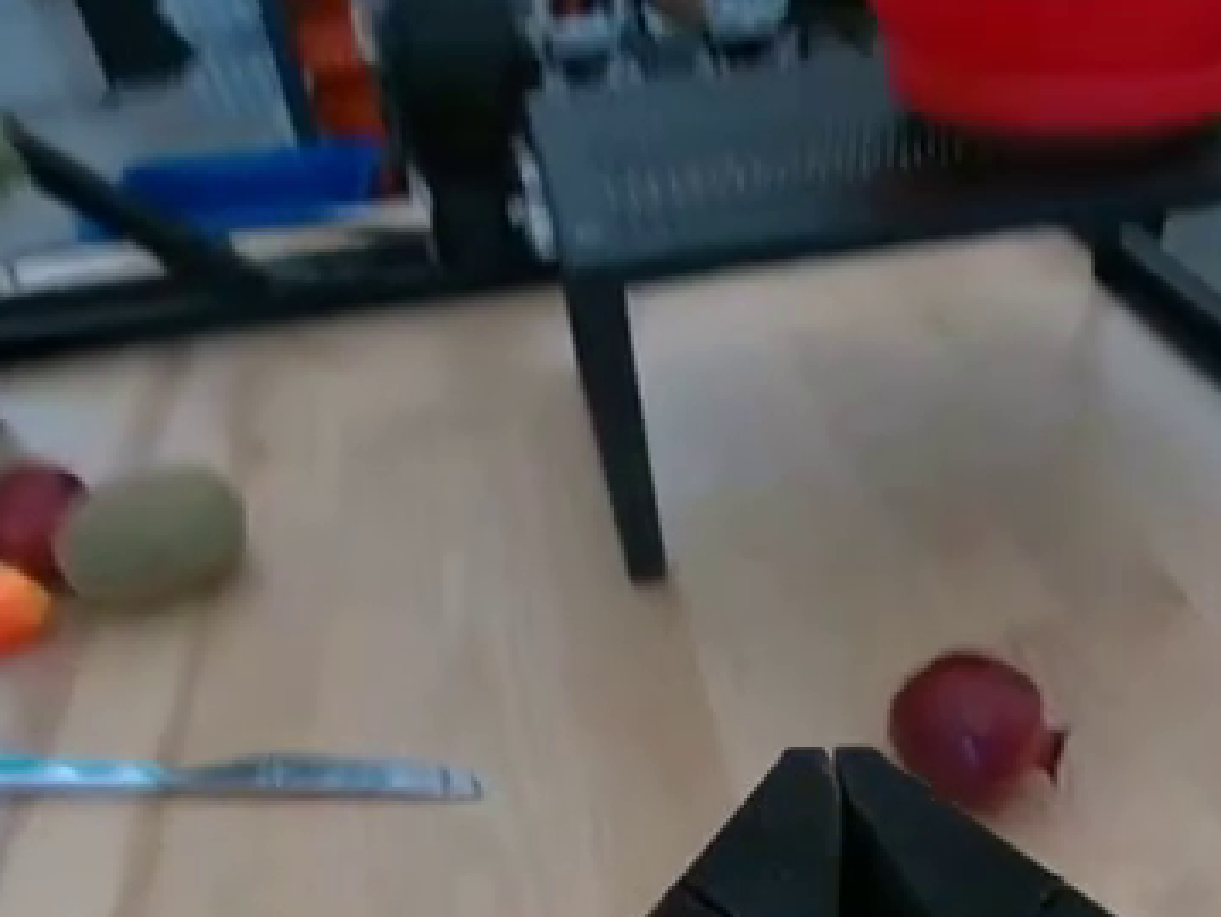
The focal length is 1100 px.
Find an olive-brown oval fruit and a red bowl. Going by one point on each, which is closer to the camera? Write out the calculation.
Olive-brown oval fruit: pixel (148, 547), depth ~ 43.7 cm
Red bowl: pixel (1021, 56), depth ~ 37.6 cm
Depths: 37.6 < 43.7
Answer: red bowl
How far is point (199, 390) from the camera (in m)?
0.612
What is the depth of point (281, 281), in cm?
65.7
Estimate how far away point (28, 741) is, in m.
0.400
